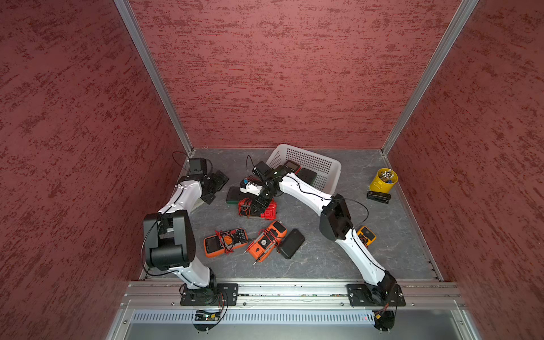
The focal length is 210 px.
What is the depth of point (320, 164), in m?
1.09
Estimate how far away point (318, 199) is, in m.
0.63
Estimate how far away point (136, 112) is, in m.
0.81
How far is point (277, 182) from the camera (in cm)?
69.5
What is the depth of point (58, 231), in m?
0.52
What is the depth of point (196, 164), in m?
0.74
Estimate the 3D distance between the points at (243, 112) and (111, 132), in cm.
56.4
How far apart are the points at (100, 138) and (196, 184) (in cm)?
33.5
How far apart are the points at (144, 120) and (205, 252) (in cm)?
60.0
